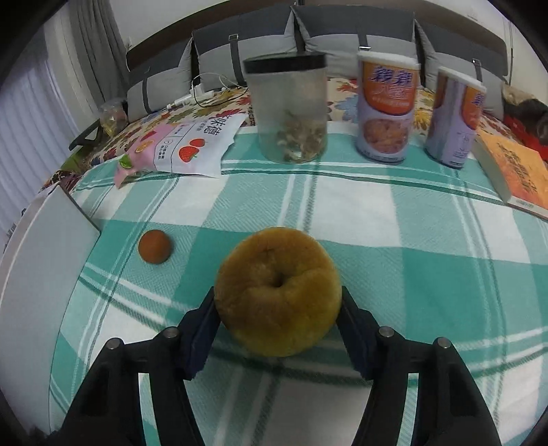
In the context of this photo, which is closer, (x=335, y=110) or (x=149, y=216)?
(x=149, y=216)

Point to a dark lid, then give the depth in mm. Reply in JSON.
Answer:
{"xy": [285, 63], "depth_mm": 137}

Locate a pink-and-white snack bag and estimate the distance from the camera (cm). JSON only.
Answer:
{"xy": [182, 148], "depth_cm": 23.0}

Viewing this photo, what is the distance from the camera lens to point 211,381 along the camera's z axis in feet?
0.337

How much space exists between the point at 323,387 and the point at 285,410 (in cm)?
2.5

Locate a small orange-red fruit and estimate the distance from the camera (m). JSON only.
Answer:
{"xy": [154, 246], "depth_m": 0.152}

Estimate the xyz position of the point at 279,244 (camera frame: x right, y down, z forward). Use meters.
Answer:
(0.001, 0.004, 0.096)

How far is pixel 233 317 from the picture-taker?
0.278 ft

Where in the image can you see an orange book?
[514,172]

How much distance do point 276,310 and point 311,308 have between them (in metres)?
0.014

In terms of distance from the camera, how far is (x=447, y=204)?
151 mm

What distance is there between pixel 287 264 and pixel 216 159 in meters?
0.188

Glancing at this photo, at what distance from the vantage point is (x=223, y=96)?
0.752 meters

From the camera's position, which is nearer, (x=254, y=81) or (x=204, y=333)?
(x=204, y=333)

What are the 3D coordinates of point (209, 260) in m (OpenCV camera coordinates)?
(-0.053, 0.019, 0.158)

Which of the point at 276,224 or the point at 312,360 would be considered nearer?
the point at 312,360

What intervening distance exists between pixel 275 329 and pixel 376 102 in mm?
198

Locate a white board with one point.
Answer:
[45,261]

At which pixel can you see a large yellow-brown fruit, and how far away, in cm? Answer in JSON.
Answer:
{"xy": [277, 292], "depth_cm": 8.6}

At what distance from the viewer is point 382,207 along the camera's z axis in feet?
0.530

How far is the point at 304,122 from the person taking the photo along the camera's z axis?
0.632 ft

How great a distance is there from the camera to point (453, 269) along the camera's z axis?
4.55 inches

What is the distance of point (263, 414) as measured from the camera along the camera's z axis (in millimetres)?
88
